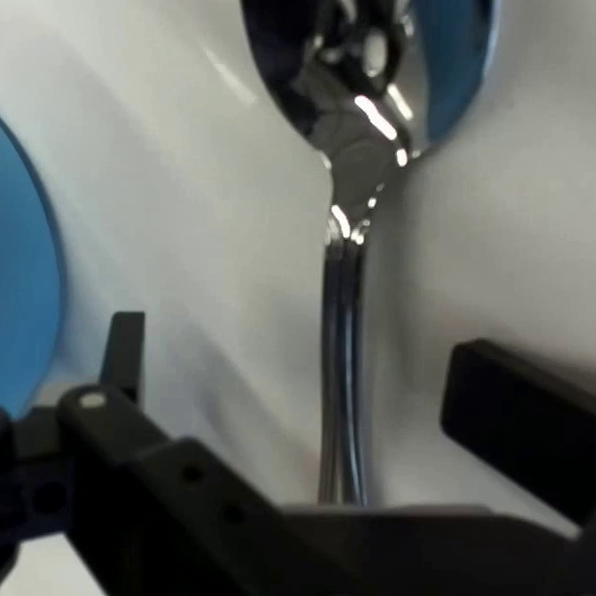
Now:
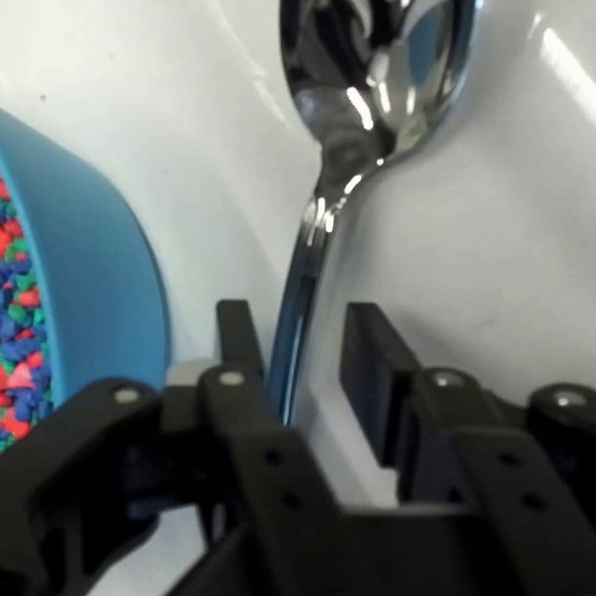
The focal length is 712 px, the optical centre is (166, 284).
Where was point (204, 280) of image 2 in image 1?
[65, 143]
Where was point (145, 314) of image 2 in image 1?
[11, 192]
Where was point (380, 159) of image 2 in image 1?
moved
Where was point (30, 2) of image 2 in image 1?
out of view
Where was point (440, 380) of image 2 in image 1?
on the gripper
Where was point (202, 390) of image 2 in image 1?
on the gripper
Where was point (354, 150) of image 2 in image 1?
moved
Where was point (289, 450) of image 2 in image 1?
on the gripper
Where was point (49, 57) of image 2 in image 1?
out of view
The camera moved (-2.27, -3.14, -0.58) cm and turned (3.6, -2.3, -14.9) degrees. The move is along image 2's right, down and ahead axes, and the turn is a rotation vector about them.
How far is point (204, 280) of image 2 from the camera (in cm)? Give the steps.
Match in image 1: (65, 143)
Lens distortion: small
With the camera's turn undone = (65, 143) rotated by (-3.6, 2.3, 14.9) degrees = (128, 172)
Parallax in y = 172 − 280 = -108 px
Pixels from centre = 172 − 284 = -112 px
Depth = (focal length × move down − pixels from centre × move ahead) / parallax = (712 × (-3.14) − (-112) × (-0.58)) / (-108) = (-2235.68 − 64.96) / (-108) = -2300.64 / (-108) = 21.3 cm
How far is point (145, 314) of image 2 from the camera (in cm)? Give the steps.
Match in image 1: (11, 192)
Lens distortion: small
With the camera's turn undone = (11, 192) rotated by (-3.6, 2.3, 14.9) degrees = (64, 205)
Parallax in y = 205 − 314 = -109 px
Pixels from centre = 205 − 284 = -79 px
Depth = (focal length × move down − pixels from centre × move ahead) / parallax = (712 × (-3.14) − (-79) × (-0.58)) / (-109) = (-2235.68 − 45.82) / (-109) = -2281.5 / (-109) = 20.9 cm
